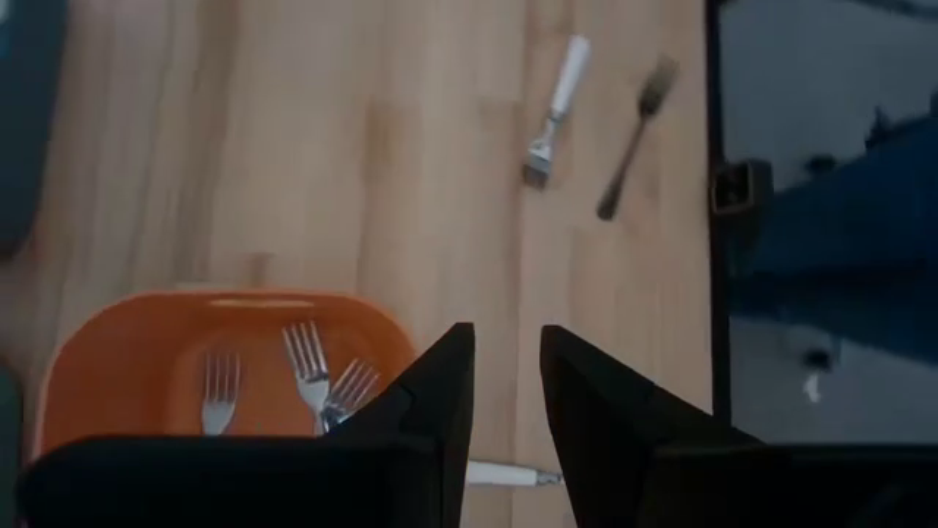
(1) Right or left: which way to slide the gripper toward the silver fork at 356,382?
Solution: Left
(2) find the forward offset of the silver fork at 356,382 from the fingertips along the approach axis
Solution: ~0.223 m
